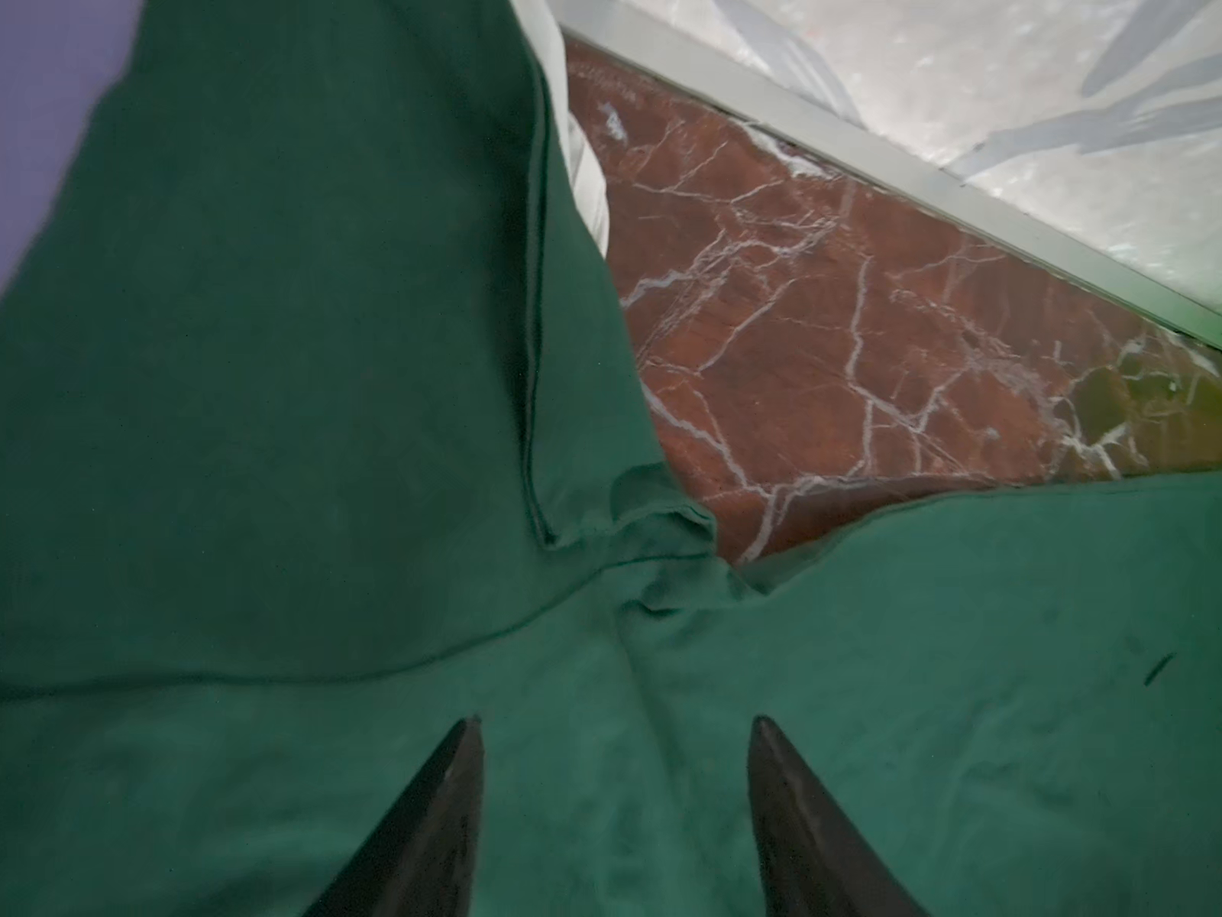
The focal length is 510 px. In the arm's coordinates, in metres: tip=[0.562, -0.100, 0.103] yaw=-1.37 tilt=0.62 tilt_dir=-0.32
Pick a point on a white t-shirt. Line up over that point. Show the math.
White t-shirt: pixel (586, 170)
Where the gripper would land: (543, 662)
Gap right in the image ≈ 0.014 m
Gap up in the image ≈ 0.140 m
Image right, in the arm's axes = (cos(yaw), sin(yaw)) = (cos(-1.37), sin(-1.37)) = (0.199, -0.980)
Image up, in the arm's axes = (-sin(yaw), cos(yaw)) = (0.980, 0.199)
Move = gap right × image right + gap up × image up = 0.014 × (0.199, -0.980) + 0.140 × (0.980, 0.199) = (0.140, 0.014) m
Target = tip + move = (0.562, -0.100) + (0.140, 0.014) = (0.702, -0.086) m
Length of the move = √(0.140² + 0.014²) = 0.141 m
Lined up before moving (within 0.02 m)? 0.141 ≥ 0.02, so no
